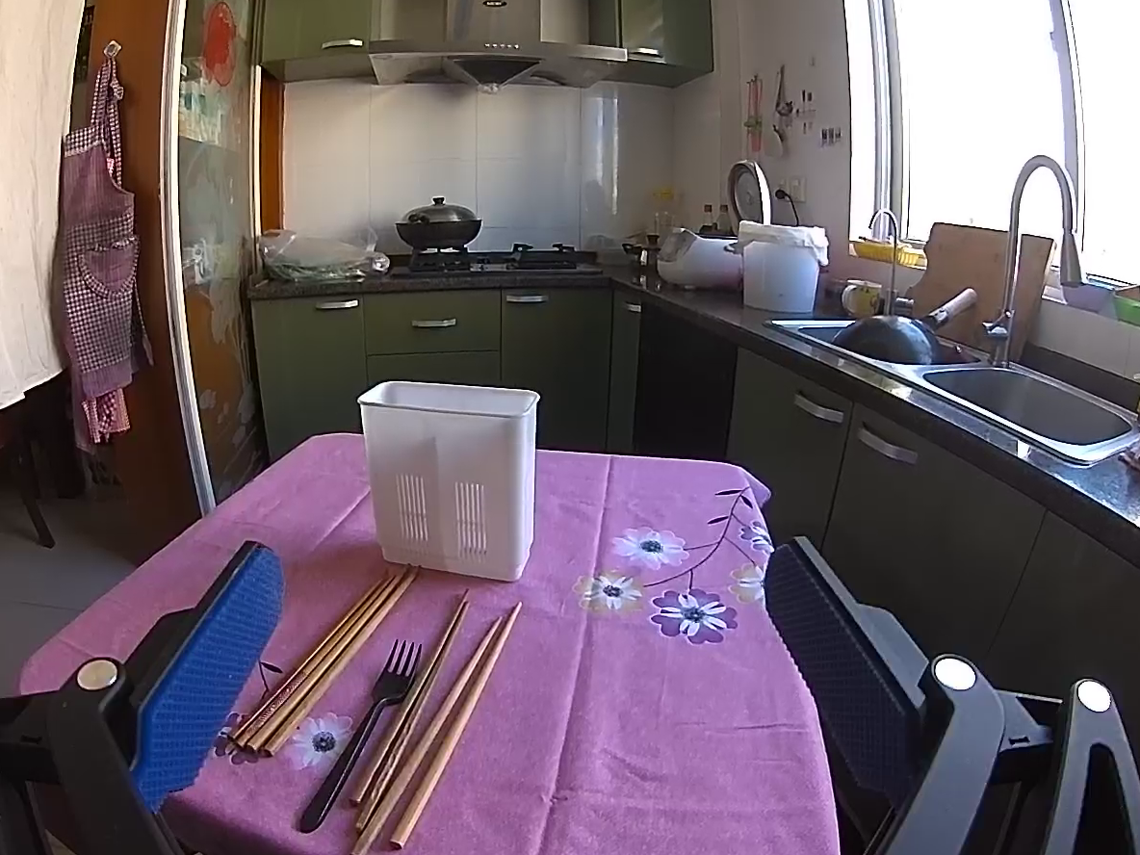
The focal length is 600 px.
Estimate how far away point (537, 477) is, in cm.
70.0
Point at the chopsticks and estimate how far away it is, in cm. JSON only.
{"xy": [330, 660], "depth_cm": 38.9}
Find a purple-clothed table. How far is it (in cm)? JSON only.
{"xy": [619, 753], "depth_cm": 31.4}
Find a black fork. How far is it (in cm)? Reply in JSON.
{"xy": [369, 718], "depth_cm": 33.5}
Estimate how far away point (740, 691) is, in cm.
35.6
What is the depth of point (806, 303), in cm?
139.2
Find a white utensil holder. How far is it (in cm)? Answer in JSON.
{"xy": [450, 488], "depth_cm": 47.8}
